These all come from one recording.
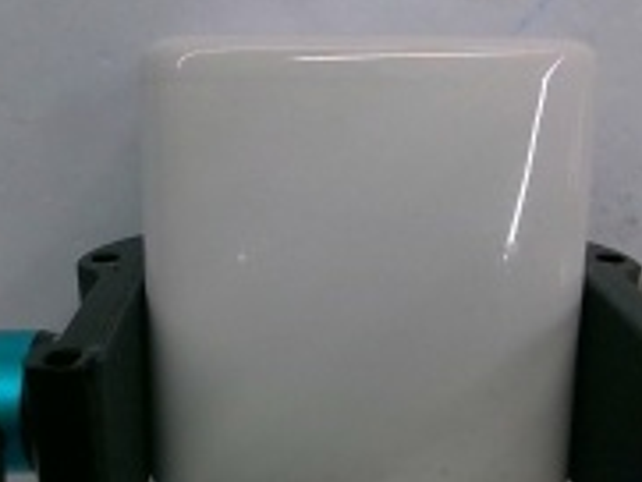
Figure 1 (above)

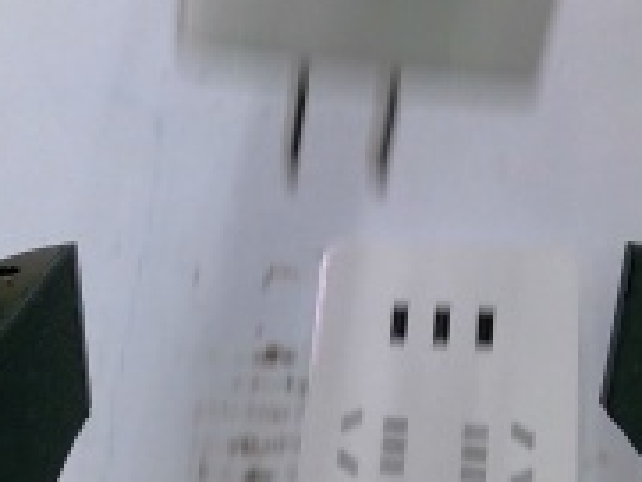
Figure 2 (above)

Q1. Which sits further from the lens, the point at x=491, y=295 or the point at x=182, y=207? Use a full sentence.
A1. Of the point at x=182, y=207 and the point at x=491, y=295, the more distant from the viewpoint is the point at x=182, y=207.

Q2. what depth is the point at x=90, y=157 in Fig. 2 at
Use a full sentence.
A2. From the lens, the point at x=90, y=157 in Fig. 2 is about 13.4 inches away.

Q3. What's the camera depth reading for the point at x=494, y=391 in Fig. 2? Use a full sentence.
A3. The depth at the point at x=494, y=391 in Fig. 2 is 9.7 inches.

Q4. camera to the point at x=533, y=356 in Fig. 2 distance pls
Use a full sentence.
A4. The distance between the lens and the point at x=533, y=356 in Fig. 2 is 9.7 inches.

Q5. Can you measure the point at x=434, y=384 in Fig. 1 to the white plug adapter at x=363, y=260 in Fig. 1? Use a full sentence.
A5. A straight line from the point at x=434, y=384 in Fig. 1 to the white plug adapter at x=363, y=260 in Fig. 1 would be 0.5 inches long.

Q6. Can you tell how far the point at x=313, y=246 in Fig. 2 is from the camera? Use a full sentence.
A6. The camera is separated from the point at x=313, y=246 in Fig. 2 by 12.0 inches.

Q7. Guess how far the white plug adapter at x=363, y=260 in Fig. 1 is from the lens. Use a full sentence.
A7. Relative to the camera, the white plug adapter at x=363, y=260 in Fig. 1 sits at a depth of 2.7 inches.

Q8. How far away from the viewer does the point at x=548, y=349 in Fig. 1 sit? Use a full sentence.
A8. The picture puts the point at x=548, y=349 in Fig. 1 at a depth of 2.8 inches.

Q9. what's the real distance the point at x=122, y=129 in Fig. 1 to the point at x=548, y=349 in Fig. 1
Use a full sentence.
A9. Measured in 3D, the distance from the point at x=122, y=129 in Fig. 1 to the point at x=548, y=349 in Fig. 1 is 2.4 inches.

